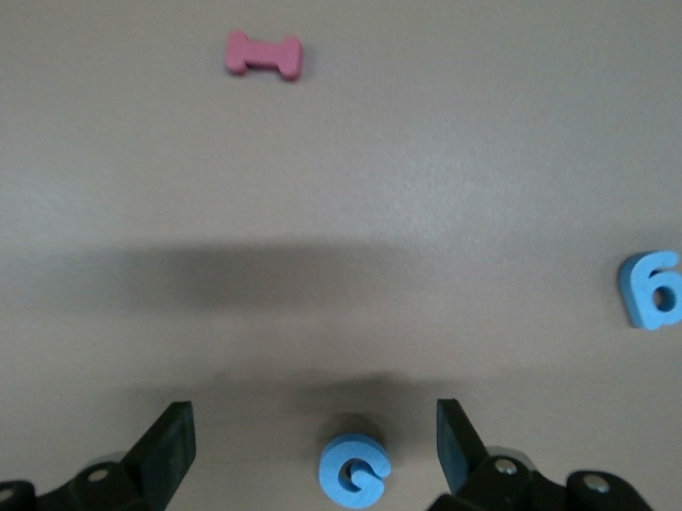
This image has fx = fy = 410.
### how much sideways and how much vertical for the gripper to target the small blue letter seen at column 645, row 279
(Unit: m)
right by 0.144 and up by 0.048

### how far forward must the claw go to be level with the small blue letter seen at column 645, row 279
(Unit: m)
0.020

